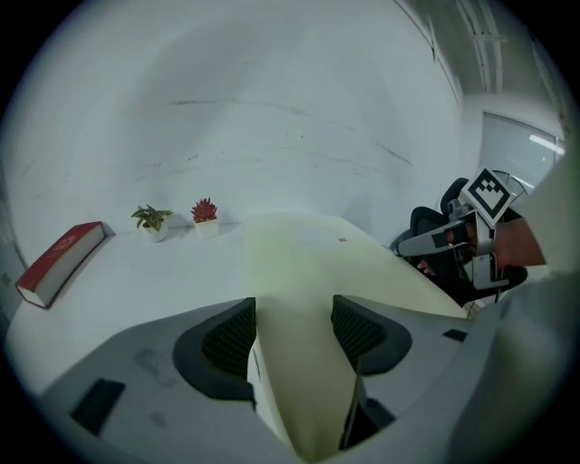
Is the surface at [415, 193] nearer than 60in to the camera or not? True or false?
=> True
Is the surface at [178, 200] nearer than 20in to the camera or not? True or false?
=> True
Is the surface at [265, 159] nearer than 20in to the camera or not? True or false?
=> True
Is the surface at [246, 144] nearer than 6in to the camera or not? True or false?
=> False
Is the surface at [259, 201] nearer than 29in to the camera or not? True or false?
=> True
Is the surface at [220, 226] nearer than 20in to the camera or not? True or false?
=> True
